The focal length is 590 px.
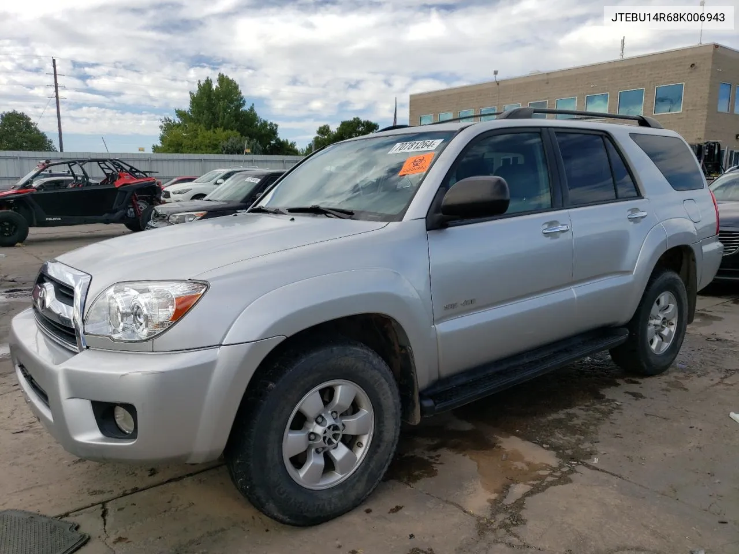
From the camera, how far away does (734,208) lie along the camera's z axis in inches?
298

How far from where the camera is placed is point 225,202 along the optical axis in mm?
9219

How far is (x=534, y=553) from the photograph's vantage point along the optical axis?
2.35 metres

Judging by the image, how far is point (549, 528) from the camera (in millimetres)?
2514

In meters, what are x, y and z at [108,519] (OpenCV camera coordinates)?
(-1.16, 1.08, 2.62)

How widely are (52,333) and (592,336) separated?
311 cm

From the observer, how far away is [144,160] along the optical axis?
96.8 ft

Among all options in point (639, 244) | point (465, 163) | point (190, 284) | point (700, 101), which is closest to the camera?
point (190, 284)

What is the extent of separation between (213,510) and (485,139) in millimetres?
2351

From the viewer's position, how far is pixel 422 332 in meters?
2.74

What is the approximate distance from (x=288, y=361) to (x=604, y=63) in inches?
1356

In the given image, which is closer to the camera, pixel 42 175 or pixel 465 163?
pixel 465 163

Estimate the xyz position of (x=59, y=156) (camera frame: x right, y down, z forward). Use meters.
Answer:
(-14.29, -5.57, 27.05)

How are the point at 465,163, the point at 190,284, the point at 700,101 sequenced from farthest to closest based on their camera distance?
the point at 700,101
the point at 465,163
the point at 190,284

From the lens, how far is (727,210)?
7.52 metres

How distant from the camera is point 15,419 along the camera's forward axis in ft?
12.2

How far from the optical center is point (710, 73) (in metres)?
27.8

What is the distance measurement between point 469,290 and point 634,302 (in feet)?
5.49

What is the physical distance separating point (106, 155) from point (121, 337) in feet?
103

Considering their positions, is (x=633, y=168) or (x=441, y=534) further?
(x=633, y=168)

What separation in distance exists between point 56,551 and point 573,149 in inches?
138

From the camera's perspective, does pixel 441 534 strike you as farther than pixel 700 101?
No

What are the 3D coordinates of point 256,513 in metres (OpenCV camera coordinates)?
(-0.51, 1.07, 2.66)
